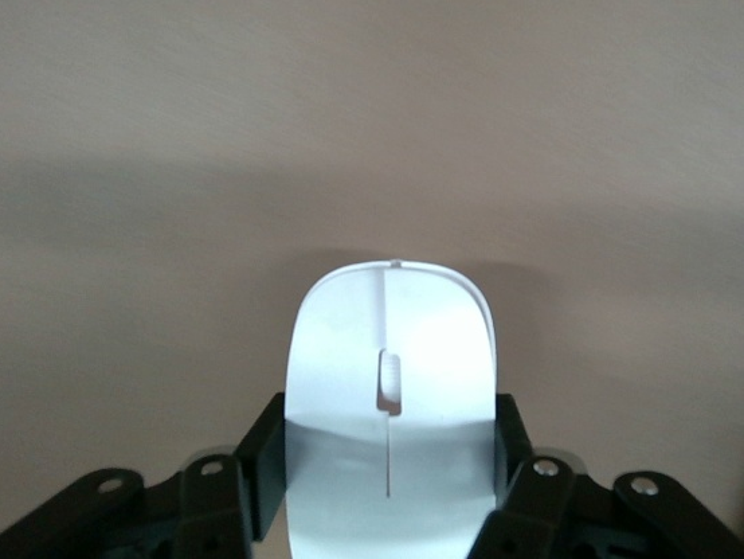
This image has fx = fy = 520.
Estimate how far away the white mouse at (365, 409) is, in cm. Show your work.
Real span ≈ 5.3 cm
Edges: (286, 409), (494, 409)
Span in the image = 494 - 286 = 208 px
Distance = focal length * real span / span in the image = 520 * 5.3 / 208 = 13.2 cm
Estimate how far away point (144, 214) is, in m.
0.188
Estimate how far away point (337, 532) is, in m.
0.136
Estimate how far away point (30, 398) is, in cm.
20.0
